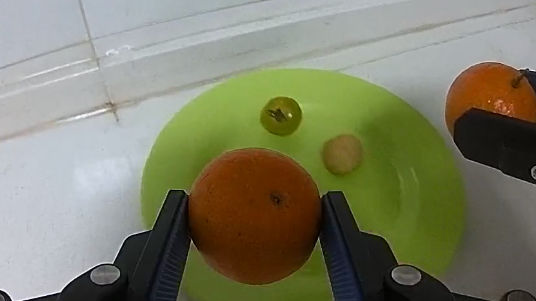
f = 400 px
<question>With the gripper opened to 6.9 centimeters, will the green fruit at (282, 115) fit between the fingers? Reply YES or NO.</question>
<answer>YES.</answer>
<question>distance from camera to the green fruit at (282, 115) in centimeters? Reply in plain English.</question>
<answer>The z-distance from the camera to the green fruit at (282, 115) is 28.7 centimeters.</answer>
<question>how far is it the green plate at (404, 193) to the green fruit at (282, 115)
I need it in centimeters. Reply in plain English.</question>
<answer>The 3D distance between the green plate at (404, 193) and the green fruit at (282, 115) comes to 10.4 centimeters.</answer>
